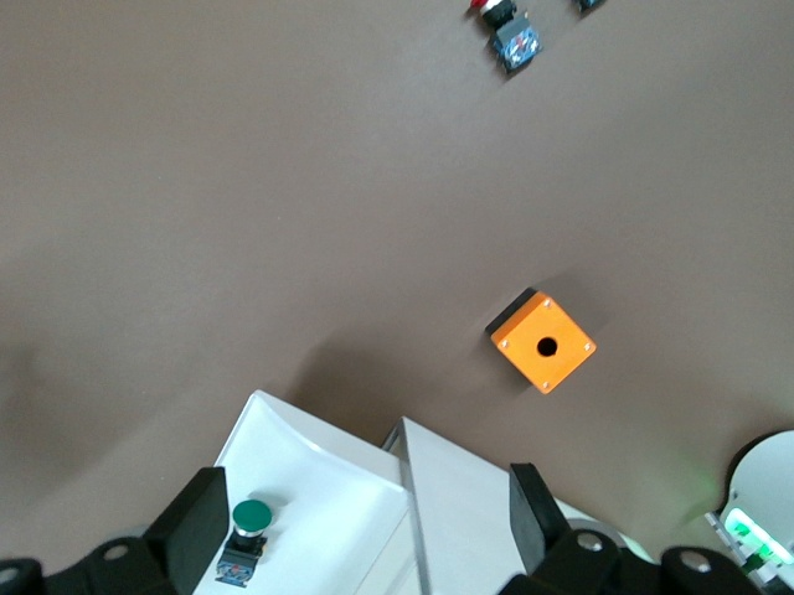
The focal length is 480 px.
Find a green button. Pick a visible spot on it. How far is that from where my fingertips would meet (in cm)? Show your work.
Where the fingertips would meet: at (368, 474), depth ≈ 16.4 cm
Green button: at (252, 515), depth ≈ 47.2 cm
Forward = object depth − fingertip depth = 47.2 − 16.4 = 30.8 cm
Right of the fingertips ≈ -13.5 cm
Down from the fingertips ≈ 15.4 cm
Straight-line distance = √(forward² + right² + down²) = √(30.8² + (-13.5)² + 15.4²) = 37.0 cm
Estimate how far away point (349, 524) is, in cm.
50.0
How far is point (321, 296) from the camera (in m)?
0.532
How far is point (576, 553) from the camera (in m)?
0.100
